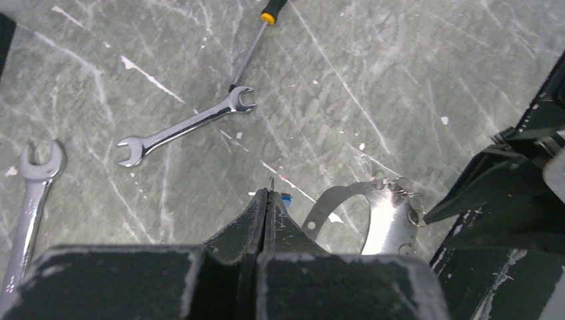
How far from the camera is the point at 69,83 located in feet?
1.12

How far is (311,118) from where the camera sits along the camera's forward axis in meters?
0.34

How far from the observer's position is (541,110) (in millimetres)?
343

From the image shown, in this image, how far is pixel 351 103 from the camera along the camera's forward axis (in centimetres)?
34.2

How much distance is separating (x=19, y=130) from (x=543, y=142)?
19.16 inches

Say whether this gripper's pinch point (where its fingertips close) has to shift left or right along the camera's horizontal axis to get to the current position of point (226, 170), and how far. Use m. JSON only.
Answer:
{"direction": "left", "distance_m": 0.057}

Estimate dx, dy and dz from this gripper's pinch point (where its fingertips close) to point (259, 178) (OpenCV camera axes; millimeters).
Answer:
(-19, 1, 175)

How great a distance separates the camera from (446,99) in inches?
13.58

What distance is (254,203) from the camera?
12.3 centimetres

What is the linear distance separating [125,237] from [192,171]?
0.10 meters

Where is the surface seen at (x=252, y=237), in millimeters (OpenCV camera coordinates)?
(-9, 23, 86)

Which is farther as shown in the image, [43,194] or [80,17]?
[80,17]

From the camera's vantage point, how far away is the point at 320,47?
353mm

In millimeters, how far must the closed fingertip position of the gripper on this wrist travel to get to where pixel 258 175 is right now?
177

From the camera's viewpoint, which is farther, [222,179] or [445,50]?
[445,50]

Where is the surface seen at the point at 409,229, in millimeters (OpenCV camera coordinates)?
(142, 75, 318)

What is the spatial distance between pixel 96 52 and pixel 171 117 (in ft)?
0.42

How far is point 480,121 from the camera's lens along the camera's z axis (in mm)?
341

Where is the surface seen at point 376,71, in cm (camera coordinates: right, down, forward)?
(11.6, -11.0, 34.9)

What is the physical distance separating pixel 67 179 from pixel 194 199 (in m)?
0.15

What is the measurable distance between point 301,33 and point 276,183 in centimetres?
19.0

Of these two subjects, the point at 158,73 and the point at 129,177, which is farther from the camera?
the point at 158,73

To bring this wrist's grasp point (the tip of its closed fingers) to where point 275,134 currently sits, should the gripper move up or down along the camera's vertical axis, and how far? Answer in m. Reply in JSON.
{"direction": "up", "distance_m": 0.049}

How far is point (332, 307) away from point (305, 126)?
0.31 m

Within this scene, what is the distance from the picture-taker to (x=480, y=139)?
33.7 cm
